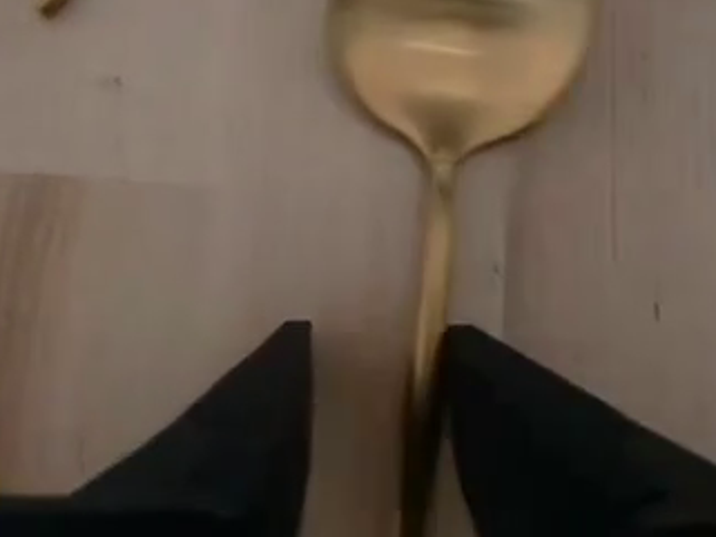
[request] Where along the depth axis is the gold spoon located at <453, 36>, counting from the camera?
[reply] roughly 10.3 centimeters
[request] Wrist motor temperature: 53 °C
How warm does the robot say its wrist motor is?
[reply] The wrist motor is reading 53 °C.
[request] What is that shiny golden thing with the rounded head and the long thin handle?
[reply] A spoon
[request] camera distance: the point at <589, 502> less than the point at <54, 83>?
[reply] yes
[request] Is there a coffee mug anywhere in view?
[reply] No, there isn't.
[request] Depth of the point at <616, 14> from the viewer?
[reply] roughly 11.2 centimeters
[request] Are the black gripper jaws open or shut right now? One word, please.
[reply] Open
